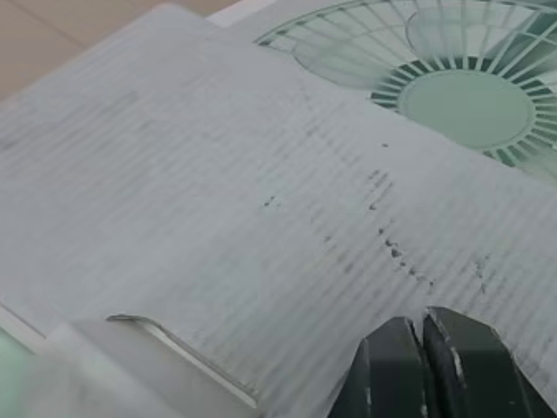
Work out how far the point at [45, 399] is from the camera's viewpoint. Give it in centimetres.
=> Approx. 9.4 centimetres
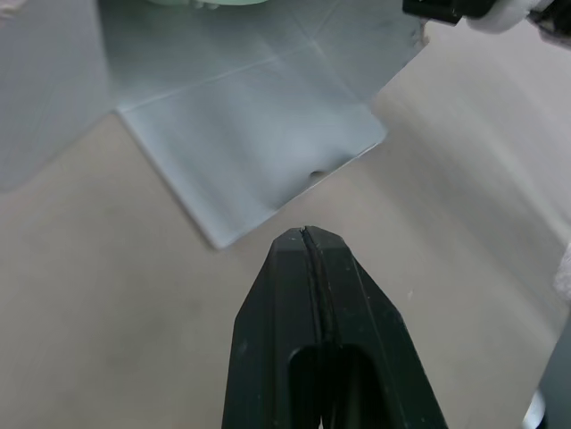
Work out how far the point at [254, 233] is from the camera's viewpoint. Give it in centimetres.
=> Approx. 17.9 centimetres
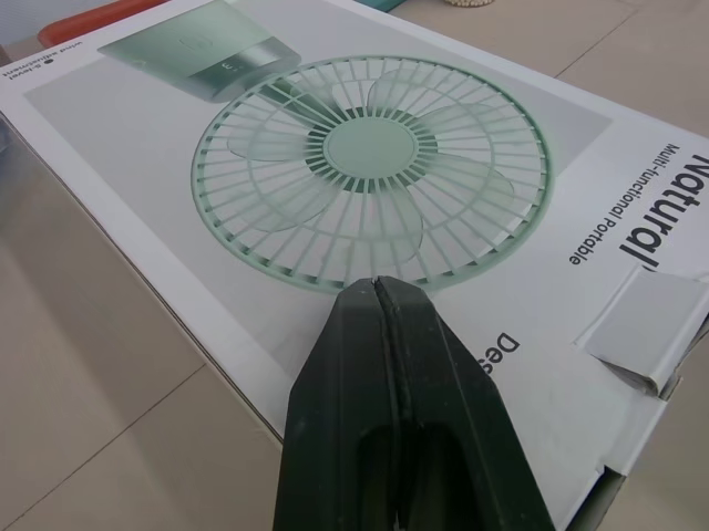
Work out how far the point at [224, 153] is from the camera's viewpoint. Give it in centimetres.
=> Approx. 13.7 centimetres
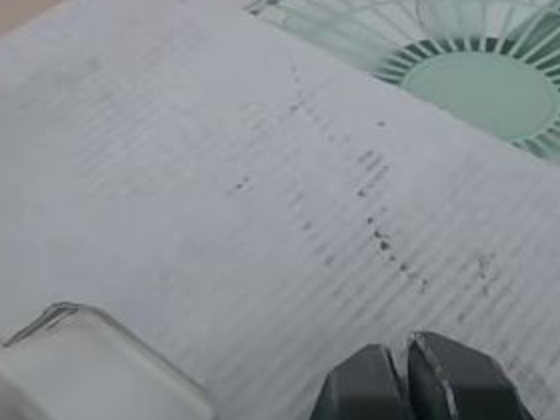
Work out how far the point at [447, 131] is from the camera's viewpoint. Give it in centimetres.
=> Approx. 14.0 centimetres
